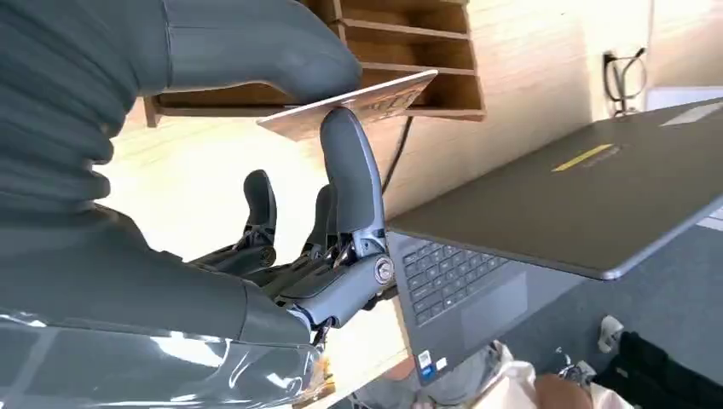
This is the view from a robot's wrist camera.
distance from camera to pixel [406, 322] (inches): 18
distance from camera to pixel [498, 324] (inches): 21
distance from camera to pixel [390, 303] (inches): 17
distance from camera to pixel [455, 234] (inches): 11
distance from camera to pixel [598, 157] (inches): 13
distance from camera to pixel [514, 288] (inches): 21
